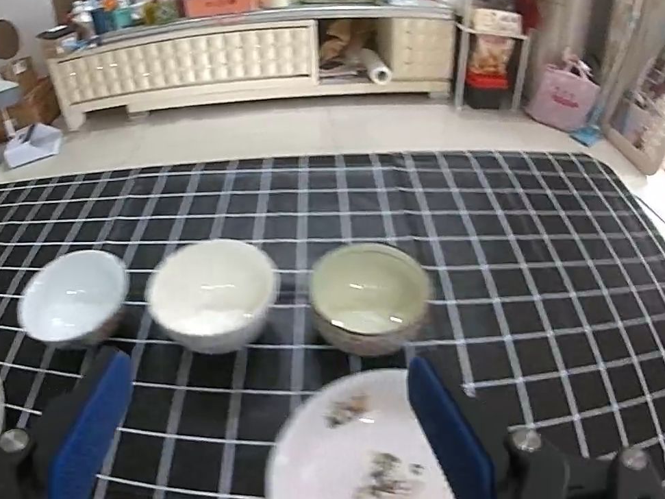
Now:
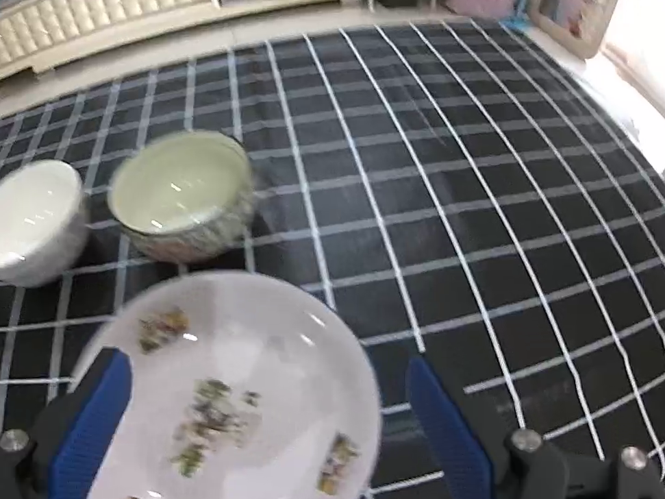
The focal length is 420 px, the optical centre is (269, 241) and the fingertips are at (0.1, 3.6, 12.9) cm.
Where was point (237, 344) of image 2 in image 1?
[409, 427]
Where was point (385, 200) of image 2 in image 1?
[511, 320]
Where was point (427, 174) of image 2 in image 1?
[542, 302]
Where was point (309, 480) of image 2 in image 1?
out of view
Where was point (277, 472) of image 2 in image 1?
out of view
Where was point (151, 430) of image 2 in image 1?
[333, 490]
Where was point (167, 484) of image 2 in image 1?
out of view
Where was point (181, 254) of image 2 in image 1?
[367, 349]
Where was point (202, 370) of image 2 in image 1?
[378, 445]
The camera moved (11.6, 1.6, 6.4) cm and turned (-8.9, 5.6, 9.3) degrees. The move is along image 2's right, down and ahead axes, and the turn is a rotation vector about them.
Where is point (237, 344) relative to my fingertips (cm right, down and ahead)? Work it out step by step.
In image 1: (409, 427)
Lens distortion: too large to triangulate
Depth ~ 25.5 cm
Right of the camera ~ -2.0 cm
Down from the camera ~ 6.4 cm
From the fingertips = (right, down, depth) - fingertips = (-2.0, 6.4, 25.5) - (0.1, 3.6, 12.9) = (-2.1, 2.8, 12.6) cm
Between the fingers? no
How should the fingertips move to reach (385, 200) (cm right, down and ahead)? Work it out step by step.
In image 1: (511, 320)
Lens distortion: too large to triangulate
Depth ~ 32.3 cm
Right of the camera ~ 9.2 cm
Down from the camera ~ -3.2 cm
From the fingertips = (right, down, depth) - fingertips = (9.2, -3.2, 32.3) - (0.1, 3.6, 12.9) = (9.1, -6.8, 19.4) cm
Between the fingers? no
